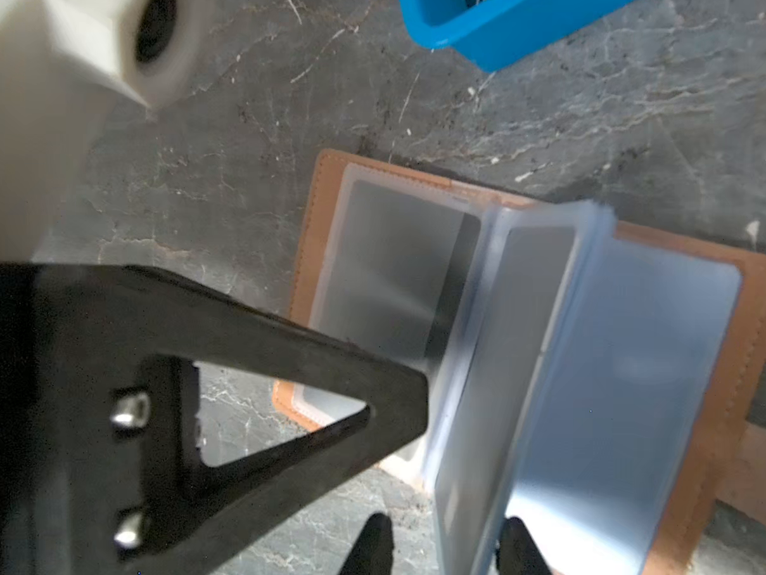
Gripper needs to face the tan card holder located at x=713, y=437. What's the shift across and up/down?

Right 7.3 centimeters and up 0.3 centimeters

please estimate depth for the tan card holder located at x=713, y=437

About 11.4 centimeters

